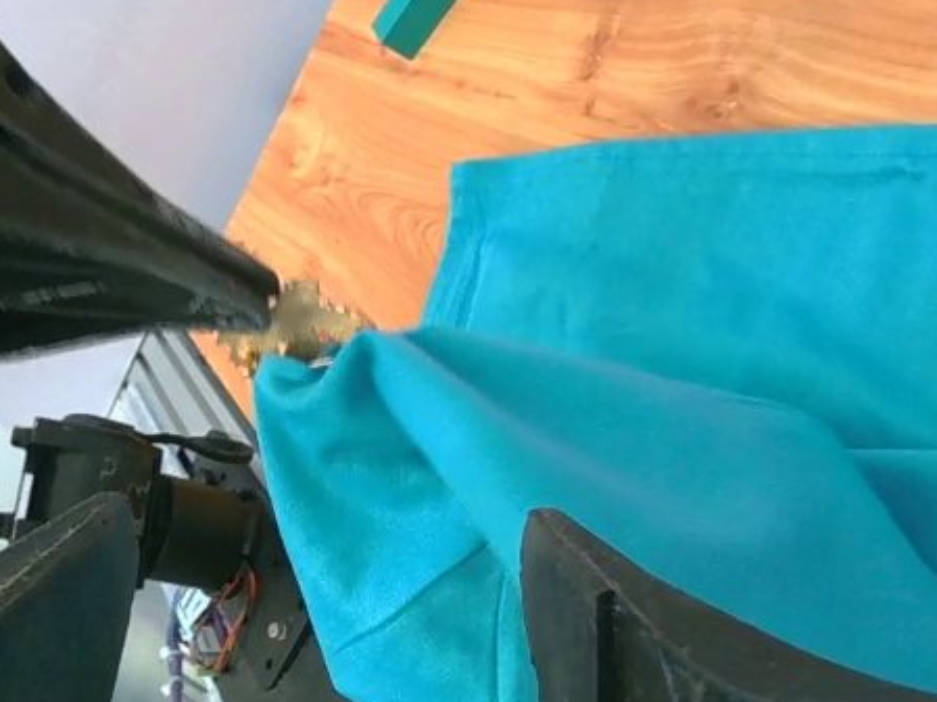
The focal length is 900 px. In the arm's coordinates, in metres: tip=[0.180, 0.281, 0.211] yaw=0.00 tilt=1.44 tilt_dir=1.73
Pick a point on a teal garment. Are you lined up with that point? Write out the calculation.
Teal garment: at (852, 360)
Spot straight below the gripper: (872, 667)
Error right in the picture ≈ 0.019 m, after correcting for the viewing angle (in raw pixels, the point is left of the landing spot)
Error up in the picture ≈ 0.093 m
Picture right, in the arm's axes = (cos(yaw), sin(yaw)) = (cos(0.00), sin(0.00)) = (1.000, 0.000)
Picture up, in the arm's axes = (-sin(yaw), cos(yaw)) = (0.000, 1.000)
Move = error right · picture right + error up · picture up = 0.019 · (1.000, 0.000) + 0.093 · (0.000, 1.000) = (0.019, 0.093) m
Goal = tip + move = (0.180, 0.281) + (0.019, 0.093) = (0.199, 0.374) m
Length of the move = √(0.019² + 0.093²) = 0.095 m
Lined up (within 0.02 m)? 0.095 ≥ 0.02, so no
